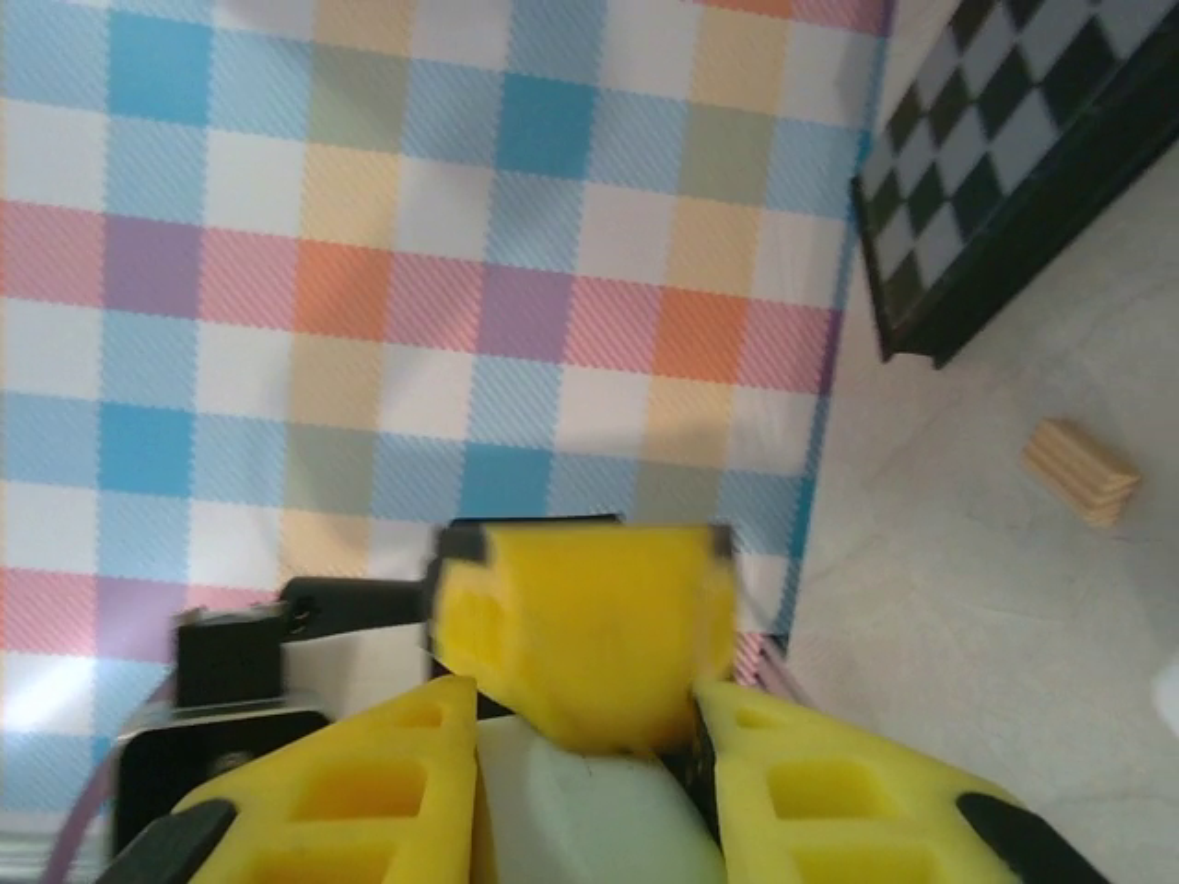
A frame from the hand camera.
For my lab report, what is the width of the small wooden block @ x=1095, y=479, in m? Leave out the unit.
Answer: 0.032
